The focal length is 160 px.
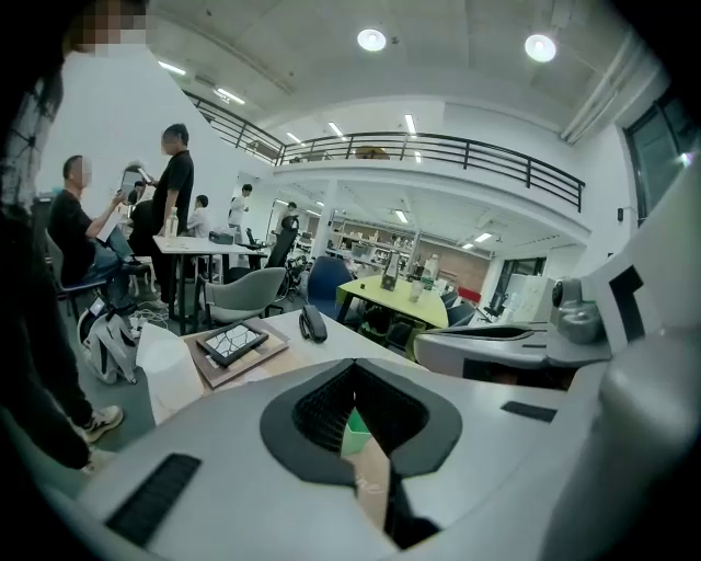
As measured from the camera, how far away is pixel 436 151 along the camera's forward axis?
2547mm

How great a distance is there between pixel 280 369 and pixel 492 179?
11.721ft

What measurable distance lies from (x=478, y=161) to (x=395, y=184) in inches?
66.62

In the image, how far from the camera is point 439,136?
243.7cm

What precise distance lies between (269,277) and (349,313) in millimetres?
738

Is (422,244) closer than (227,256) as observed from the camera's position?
No

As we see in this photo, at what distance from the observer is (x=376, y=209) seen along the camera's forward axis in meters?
4.99

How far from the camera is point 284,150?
13.030 ft

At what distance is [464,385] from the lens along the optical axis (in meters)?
0.06

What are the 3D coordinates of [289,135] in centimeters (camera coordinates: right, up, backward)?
(-193.8, 446.4, -398.3)

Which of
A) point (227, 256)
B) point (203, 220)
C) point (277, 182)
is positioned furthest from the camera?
point (277, 182)

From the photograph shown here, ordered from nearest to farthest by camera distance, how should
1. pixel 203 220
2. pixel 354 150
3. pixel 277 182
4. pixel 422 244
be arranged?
pixel 203 220, pixel 354 150, pixel 277 182, pixel 422 244

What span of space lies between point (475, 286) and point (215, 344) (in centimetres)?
678.7

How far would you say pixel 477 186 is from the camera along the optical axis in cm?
219.2

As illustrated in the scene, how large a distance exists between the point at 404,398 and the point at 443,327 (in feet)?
2.51

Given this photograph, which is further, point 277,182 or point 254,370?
point 277,182

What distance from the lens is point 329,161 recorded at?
3272 millimetres

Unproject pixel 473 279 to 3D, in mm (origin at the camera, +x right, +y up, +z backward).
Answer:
(4339, -26, -5152)

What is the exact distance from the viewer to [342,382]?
0.284ft

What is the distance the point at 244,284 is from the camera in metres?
0.70

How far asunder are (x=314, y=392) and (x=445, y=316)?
0.98m

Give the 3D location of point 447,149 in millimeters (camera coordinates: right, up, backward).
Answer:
(1854, 2536, -2473)

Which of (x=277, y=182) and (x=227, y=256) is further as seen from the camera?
(x=277, y=182)
